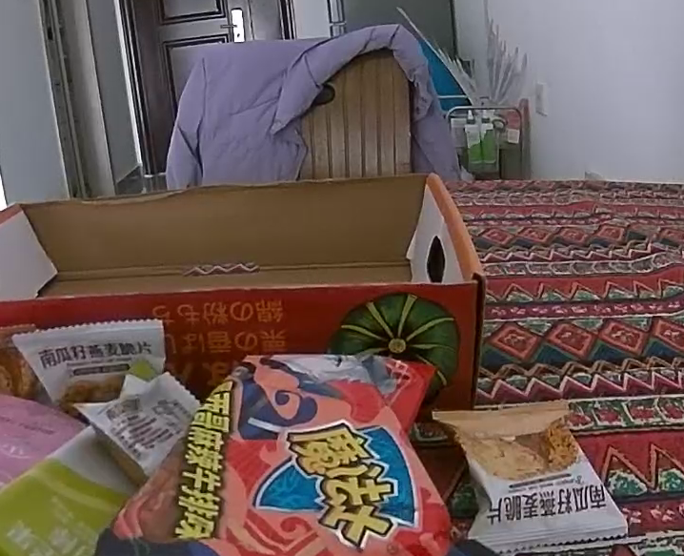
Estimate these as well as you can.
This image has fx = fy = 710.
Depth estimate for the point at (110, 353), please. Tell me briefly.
29 cm from the camera.
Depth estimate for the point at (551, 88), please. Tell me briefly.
189 cm from the camera.
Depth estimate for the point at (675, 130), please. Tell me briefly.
120 cm from the camera.
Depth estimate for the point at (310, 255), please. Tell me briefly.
54 cm from the camera.
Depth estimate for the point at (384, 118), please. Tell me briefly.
132 cm from the camera.
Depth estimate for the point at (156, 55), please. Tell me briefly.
469 cm from the camera.
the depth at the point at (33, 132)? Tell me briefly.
About 316 cm from the camera.
